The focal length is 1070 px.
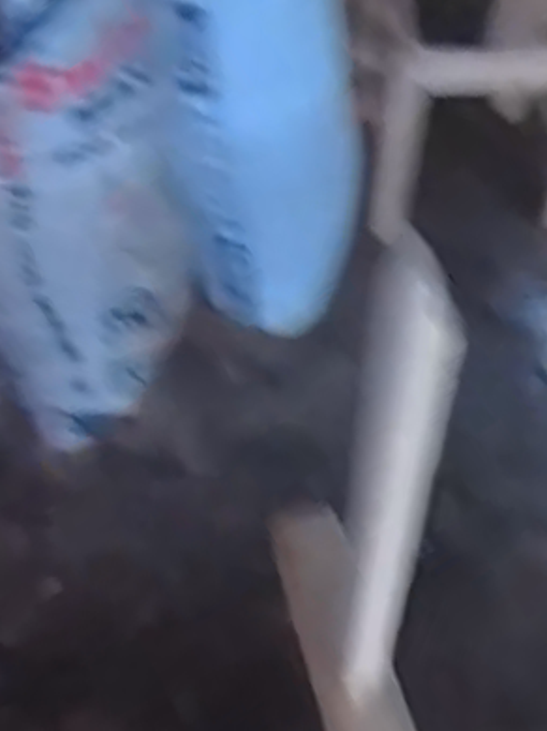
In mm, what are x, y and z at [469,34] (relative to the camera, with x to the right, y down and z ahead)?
(409, -695, 2299)

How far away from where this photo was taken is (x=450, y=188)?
2025mm

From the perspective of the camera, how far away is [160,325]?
5.935 ft

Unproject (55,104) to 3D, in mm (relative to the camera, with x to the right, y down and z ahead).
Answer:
(-305, -365, 1483)

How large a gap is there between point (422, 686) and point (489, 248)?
817 millimetres

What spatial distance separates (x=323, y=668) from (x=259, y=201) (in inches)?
52.50

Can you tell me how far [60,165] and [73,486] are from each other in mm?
559

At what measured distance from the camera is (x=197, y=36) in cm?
159.6

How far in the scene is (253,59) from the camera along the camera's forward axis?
1684 mm

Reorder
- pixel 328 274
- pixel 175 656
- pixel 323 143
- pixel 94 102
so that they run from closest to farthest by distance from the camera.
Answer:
pixel 94 102
pixel 175 656
pixel 323 143
pixel 328 274

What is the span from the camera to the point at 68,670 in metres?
1.676

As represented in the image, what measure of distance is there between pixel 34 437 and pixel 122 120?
0.585m

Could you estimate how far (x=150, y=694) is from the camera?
1660 mm

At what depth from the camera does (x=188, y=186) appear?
5.481 ft

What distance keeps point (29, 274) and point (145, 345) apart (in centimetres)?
25.1

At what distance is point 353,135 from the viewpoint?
1965mm

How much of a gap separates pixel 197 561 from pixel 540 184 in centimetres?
95.7

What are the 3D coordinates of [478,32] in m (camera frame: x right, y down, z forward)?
(0.423, -0.691, 2.273)

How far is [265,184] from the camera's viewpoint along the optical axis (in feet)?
6.281

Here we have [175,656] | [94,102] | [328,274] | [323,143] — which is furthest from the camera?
[328,274]

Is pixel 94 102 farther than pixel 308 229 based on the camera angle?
No

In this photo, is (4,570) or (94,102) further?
(4,570)

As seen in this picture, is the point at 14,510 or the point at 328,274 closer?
the point at 14,510
